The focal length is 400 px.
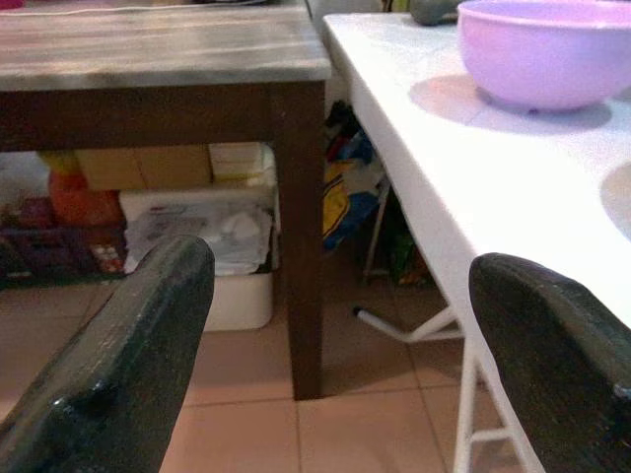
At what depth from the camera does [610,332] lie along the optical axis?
0.064 metres

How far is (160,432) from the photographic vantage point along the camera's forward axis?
7.2 centimetres

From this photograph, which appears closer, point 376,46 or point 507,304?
point 507,304

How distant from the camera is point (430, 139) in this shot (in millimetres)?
266

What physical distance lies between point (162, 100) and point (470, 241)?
36.1 centimetres

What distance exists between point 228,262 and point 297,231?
1.054 feet

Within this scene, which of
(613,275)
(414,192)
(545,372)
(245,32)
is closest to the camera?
(545,372)

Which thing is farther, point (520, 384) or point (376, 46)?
point (376, 46)

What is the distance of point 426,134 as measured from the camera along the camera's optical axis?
0.896 ft

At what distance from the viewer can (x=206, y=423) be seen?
2.711 ft

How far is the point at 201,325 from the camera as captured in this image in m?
0.093

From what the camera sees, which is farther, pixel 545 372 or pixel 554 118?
pixel 554 118

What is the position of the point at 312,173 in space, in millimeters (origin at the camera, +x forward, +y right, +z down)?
(501, -10, -75)

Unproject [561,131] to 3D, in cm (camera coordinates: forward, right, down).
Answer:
(25.9, 15.6, -6.6)

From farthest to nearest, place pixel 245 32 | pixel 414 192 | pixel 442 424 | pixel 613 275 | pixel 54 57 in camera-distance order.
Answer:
pixel 442 424
pixel 245 32
pixel 54 57
pixel 414 192
pixel 613 275

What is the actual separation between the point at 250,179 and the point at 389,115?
29.69 inches

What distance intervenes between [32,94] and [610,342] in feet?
1.631

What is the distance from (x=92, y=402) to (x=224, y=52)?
44.2cm

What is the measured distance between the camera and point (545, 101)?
27.7 centimetres

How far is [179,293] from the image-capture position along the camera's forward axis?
76mm

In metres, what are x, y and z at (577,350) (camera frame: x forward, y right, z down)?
(0.065, 0.042, 0.019)

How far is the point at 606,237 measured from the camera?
0.579 feet

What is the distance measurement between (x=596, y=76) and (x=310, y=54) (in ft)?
0.900
